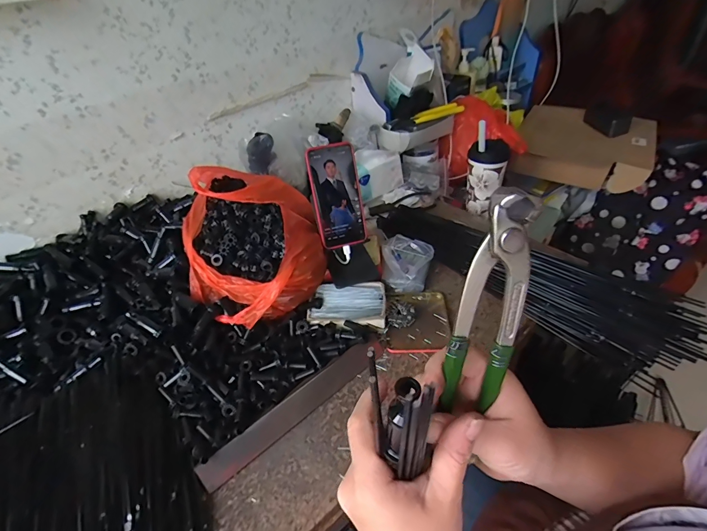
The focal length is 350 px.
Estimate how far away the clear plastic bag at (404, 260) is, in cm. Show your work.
Opposite edges: (402, 235), (402, 293)
Real size across the view ≈ 10.6 cm
Size in pixels = 293 − 235 = 58 px
Depth = focal length × real size / size in pixels = 350 × 10.6 / 58 = 64.0 cm
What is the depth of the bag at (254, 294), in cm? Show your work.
Opposite edges: (248, 172), (248, 328)
Real size across the view ≈ 26.3 cm
Size in pixels = 328 − 172 = 156 px
Depth = focal length × real size / size in pixels = 350 × 26.3 / 156 = 59.0 cm
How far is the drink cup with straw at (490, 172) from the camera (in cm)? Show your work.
Opposite edges: (482, 120), (477, 214)
Real size across the view ≈ 21.2 cm
Size in pixels = √((482 − 477)² + (214 − 120)²) = 94 px
Depth = focal length × real size / size in pixels = 350 × 21.2 / 94 = 78.9 cm
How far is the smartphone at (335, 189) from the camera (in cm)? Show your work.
Opposite edges: (327, 144), (345, 245)
Real size across the view ≈ 16.7 cm
Size in pixels = √((345 − 327)² + (245 − 144)²) = 103 px
Depth = focal length × real size / size in pixels = 350 × 16.7 / 103 = 56.7 cm
